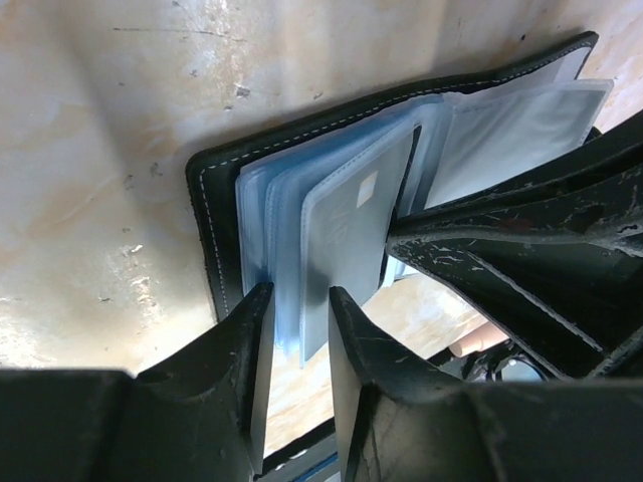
[INFO] closest to lens, the spot at pixel 509,219 or the spot at pixel 209,96: spot at pixel 209,96
[INFO] depth reading for the spot at pixel 142,239 (meters): 0.115
[INFO] the spot at pixel 322,44 depth from viewpoint (meters): 0.106
[INFO] depth order the spot at pixel 220,376 vs the spot at pixel 327,148 - farther: spot at pixel 327,148
[INFO] viewer distance to the spot at pixel 97,299 (meters): 0.121
[INFO] distance the spot at pixel 322,44 to the spot at pixel 327,148 (meters): 0.026
